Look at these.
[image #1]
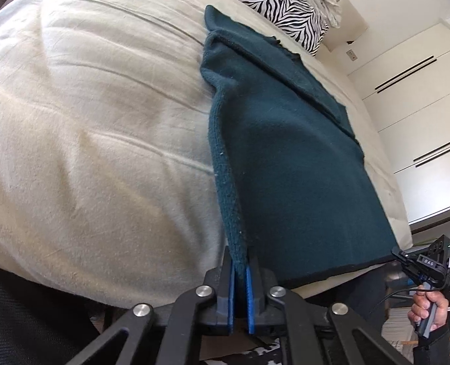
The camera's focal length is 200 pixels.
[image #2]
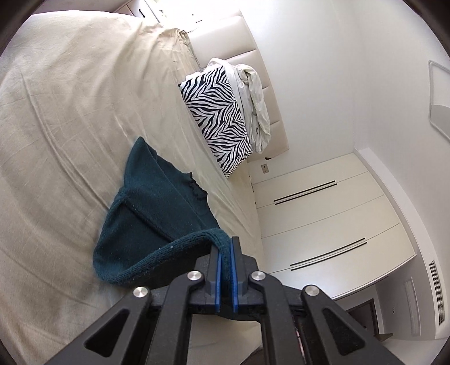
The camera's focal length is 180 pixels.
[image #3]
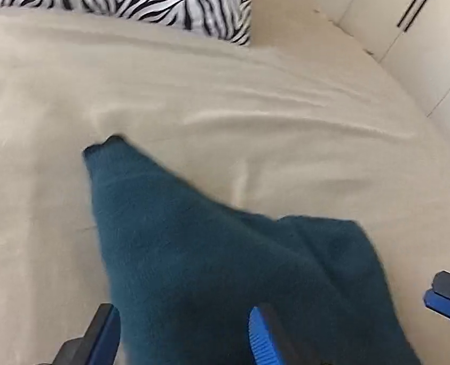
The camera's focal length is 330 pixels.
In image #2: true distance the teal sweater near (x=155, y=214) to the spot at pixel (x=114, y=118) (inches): 7.9
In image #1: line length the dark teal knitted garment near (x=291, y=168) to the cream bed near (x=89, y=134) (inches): 7.9
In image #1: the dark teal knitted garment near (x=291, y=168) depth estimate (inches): 8.8
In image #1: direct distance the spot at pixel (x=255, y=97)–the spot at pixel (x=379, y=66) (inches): 103.1
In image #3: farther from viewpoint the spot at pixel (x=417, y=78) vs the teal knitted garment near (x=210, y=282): spot at pixel (x=417, y=78)
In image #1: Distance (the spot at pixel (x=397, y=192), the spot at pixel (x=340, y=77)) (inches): 30.3
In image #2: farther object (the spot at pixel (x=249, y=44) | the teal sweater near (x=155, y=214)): spot at pixel (x=249, y=44)
